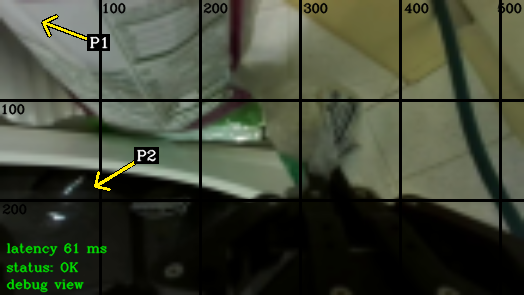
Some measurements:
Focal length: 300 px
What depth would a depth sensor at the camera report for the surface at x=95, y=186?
22.6 cm

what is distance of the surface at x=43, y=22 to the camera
10.4 cm

